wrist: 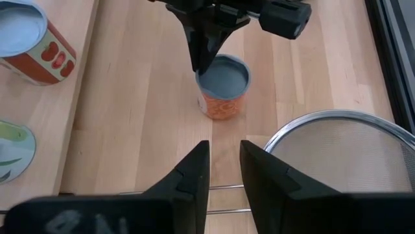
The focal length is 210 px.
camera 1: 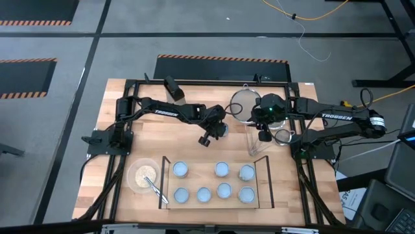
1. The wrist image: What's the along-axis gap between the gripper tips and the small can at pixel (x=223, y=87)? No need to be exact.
15 cm.
